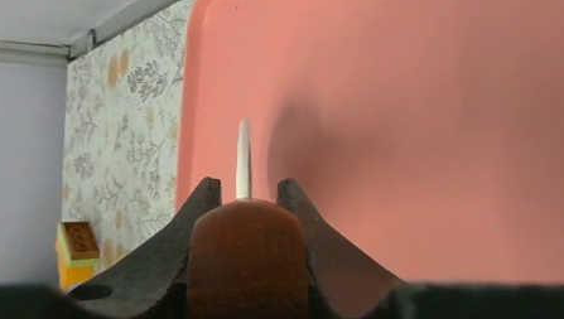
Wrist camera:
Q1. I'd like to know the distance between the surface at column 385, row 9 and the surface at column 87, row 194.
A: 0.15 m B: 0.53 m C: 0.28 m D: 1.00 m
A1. B: 0.53 m

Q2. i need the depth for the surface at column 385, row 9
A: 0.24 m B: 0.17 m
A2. A: 0.24 m

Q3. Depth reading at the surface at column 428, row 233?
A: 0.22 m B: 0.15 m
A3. A: 0.22 m

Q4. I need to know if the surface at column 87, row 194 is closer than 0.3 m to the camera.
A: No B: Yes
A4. A: No

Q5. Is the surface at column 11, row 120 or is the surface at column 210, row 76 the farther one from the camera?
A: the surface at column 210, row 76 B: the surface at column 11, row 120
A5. B: the surface at column 11, row 120

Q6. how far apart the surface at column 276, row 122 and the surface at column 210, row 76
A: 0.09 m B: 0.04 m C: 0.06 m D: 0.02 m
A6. A: 0.09 m

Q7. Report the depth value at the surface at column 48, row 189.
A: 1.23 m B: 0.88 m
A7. B: 0.88 m

